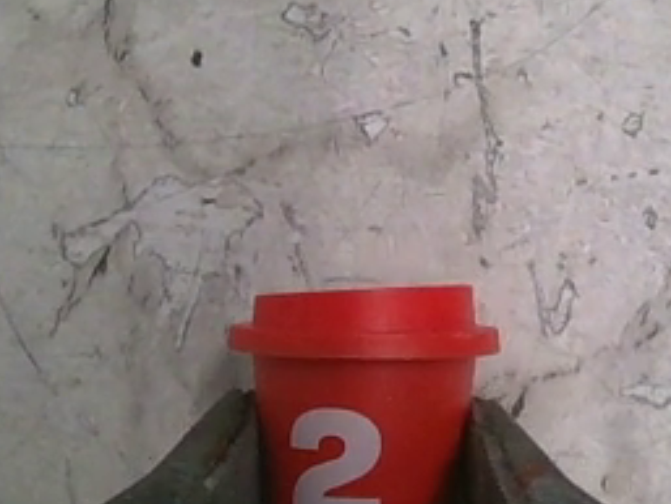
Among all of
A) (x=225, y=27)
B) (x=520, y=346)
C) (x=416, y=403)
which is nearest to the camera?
(x=416, y=403)

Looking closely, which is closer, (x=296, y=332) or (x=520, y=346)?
(x=296, y=332)

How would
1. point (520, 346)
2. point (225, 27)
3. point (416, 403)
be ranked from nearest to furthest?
point (416, 403)
point (520, 346)
point (225, 27)

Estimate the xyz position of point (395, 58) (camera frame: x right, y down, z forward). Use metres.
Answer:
(0.010, -0.031, 0.168)

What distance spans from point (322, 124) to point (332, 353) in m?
0.057

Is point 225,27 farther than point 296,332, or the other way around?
point 225,27

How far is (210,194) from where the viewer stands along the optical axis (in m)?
0.170

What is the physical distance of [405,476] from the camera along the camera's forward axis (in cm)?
12.5

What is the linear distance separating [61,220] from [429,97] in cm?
6.5

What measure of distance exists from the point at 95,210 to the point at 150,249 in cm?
1.2

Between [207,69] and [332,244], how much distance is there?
0.125 ft

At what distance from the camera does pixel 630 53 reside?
15.9 cm

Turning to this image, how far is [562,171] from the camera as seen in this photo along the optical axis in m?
0.157

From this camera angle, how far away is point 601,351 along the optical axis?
0.150m

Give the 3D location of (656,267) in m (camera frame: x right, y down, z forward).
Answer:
(0.048, 0.002, 0.151)

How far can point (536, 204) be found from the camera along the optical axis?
15.7 cm

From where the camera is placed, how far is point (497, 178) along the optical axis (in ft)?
0.524

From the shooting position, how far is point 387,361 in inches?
4.83

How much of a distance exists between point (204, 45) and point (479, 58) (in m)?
0.047

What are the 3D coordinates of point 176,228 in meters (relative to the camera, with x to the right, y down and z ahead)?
(-0.026, -0.004, 0.171)

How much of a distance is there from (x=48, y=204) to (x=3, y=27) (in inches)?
1.37

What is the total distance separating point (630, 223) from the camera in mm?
153
